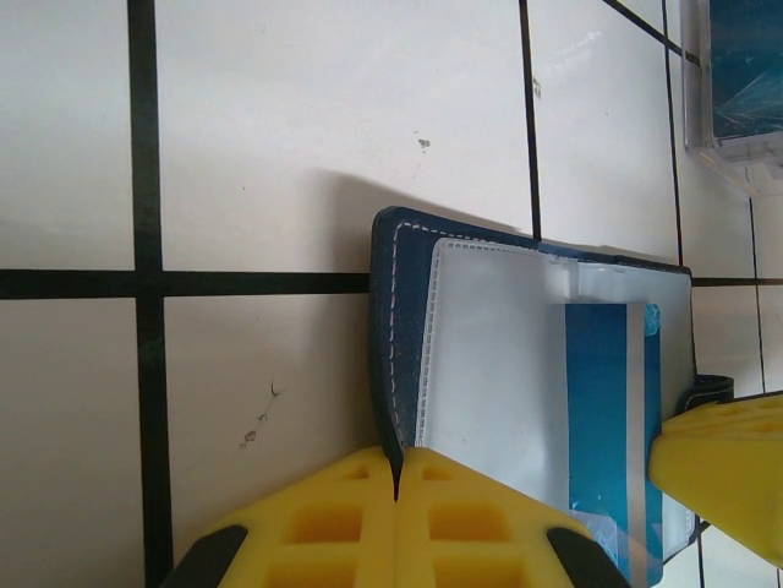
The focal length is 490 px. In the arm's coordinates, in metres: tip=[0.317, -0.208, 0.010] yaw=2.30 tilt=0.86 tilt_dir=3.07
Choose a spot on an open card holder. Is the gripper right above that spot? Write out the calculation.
Open card holder: pixel (394, 321)
Going straight down, the gripper lands at: (381, 468)
Gap right in the image ≈ -0.008 m, ignoring height (the point only appears right of the landing spot because of the viewpoint)
Gap up in the image ≈ 0.029 m
Image right, in the arm's axes = (cos(yaw), sin(yaw)) = (cos(2.30), sin(2.30)) = (-0.666, 0.746)
Image up, in the arm's axes = (-sin(yaw), cos(yaw)) = (-0.746, -0.666)
Move = gap right * image right + gap up * image up = -0.008 * (-0.666, 0.746) + 0.029 * (-0.746, -0.666) = (-0.016, -0.025) m
Goal = tip + move = (0.317, -0.208) + (-0.016, -0.025) = (0.301, -0.233) m
Distance to move = sqrt((-0.016)^2 + (-0.025)^2) = 0.030 m
Lined up (within 0.02 m)? 0.030 >= 0.02, so no
